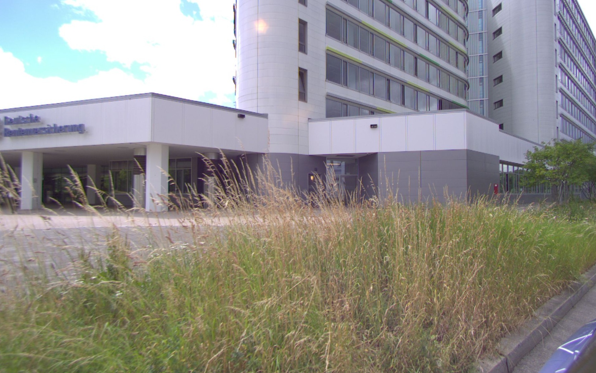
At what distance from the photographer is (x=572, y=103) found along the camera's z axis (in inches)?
1883

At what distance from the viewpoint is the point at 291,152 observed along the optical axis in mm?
22155

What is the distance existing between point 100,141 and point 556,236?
19.7m

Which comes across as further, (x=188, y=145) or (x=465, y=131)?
(x=465, y=131)

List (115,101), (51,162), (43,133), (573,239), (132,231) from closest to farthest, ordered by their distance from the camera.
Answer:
(573,239) → (132,231) → (115,101) → (43,133) → (51,162)

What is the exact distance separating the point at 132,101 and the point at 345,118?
12.8 m

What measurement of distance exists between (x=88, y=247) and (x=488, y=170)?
22600mm

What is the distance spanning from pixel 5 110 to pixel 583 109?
72.7m

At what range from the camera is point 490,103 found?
1932 inches

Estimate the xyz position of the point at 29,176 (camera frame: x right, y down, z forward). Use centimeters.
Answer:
(-1694, -61, 2128)

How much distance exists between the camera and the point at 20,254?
605cm

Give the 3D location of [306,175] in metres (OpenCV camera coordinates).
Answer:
(0.58, -0.71, 22.92)

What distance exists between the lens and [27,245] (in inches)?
276

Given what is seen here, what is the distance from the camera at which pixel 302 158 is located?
22739mm

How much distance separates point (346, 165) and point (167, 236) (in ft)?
71.3

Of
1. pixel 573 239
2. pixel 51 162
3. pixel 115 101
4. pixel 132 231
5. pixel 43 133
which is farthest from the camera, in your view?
pixel 51 162

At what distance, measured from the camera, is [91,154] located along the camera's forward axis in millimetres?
23590

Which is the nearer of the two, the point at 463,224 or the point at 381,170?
the point at 463,224

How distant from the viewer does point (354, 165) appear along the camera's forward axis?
26404 mm

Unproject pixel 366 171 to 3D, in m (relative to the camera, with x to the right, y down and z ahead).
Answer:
(4.86, -1.04, 23.58)

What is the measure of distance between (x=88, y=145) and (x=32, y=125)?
14.1ft

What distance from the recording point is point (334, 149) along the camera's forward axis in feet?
73.9

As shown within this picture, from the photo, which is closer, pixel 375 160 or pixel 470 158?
pixel 470 158
